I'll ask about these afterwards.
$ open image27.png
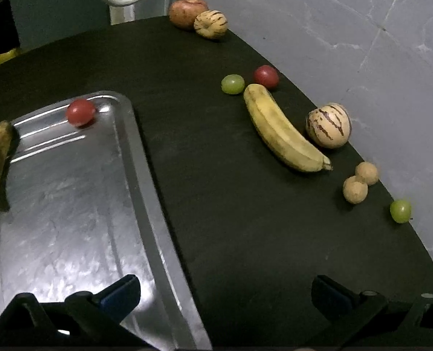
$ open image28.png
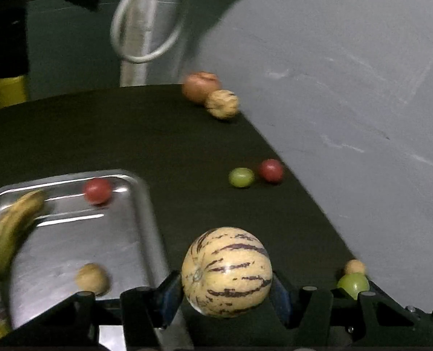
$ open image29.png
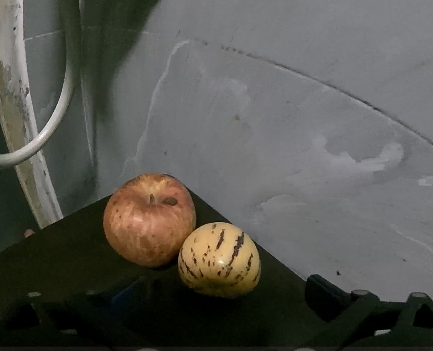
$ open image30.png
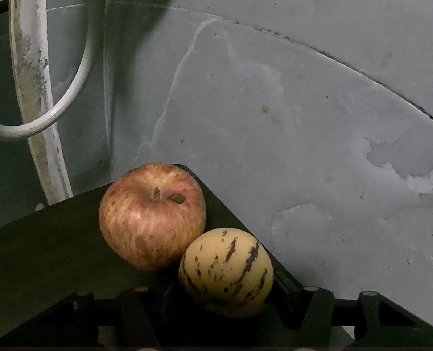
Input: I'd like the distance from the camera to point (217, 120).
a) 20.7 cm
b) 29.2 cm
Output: a
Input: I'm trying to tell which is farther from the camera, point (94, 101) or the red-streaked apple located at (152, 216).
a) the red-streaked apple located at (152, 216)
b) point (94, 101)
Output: b
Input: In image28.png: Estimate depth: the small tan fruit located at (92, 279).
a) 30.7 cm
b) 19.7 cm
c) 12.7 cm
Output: b
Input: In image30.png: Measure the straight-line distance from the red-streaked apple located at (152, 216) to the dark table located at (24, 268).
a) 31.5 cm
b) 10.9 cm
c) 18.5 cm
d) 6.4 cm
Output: b
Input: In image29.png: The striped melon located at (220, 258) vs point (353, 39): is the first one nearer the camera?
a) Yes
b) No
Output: b
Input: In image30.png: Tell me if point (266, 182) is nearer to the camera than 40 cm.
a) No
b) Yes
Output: b
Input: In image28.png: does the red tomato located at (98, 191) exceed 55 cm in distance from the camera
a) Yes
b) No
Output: b
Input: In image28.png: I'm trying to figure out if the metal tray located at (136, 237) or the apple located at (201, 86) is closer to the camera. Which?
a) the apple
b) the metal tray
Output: b
